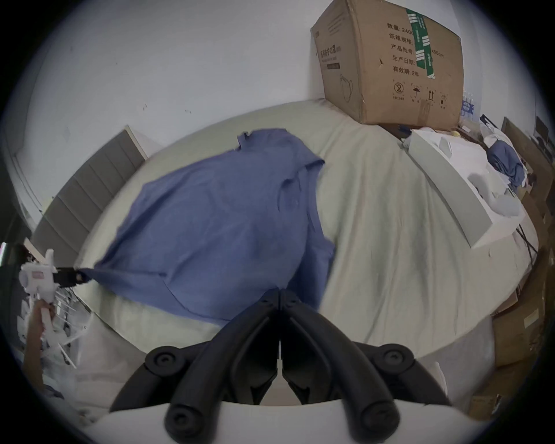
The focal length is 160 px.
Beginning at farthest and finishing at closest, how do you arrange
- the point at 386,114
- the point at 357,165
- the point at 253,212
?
1. the point at 386,114
2. the point at 357,165
3. the point at 253,212

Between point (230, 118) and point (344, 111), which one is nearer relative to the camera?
point (344, 111)

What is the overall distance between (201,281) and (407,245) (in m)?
0.288

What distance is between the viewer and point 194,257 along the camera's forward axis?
23.8 centimetres

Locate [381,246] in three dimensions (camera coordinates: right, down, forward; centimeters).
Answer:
(13.6, 3.2, 18.7)

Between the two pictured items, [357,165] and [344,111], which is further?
[344,111]

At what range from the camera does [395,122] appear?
1.382 feet

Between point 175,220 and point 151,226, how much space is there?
9.1 centimetres

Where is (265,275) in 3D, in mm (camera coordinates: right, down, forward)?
(-14, 64, 192)

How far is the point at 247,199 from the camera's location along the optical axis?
0.298m

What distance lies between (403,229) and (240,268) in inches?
9.30

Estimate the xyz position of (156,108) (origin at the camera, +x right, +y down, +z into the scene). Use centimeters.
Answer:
(-90.4, -85.3, 81.2)

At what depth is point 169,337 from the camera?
16.3cm

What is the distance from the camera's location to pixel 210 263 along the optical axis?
22.5 centimetres

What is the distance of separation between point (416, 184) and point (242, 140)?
476 millimetres

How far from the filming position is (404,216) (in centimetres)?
20.3

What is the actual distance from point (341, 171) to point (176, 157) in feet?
2.442

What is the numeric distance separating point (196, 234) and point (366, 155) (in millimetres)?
391

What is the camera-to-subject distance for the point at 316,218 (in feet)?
0.769

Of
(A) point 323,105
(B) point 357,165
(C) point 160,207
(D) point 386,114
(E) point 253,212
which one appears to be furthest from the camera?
(A) point 323,105

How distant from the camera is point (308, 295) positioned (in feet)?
0.555

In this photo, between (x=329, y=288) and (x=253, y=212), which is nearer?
(x=329, y=288)

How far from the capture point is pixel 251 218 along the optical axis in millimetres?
263
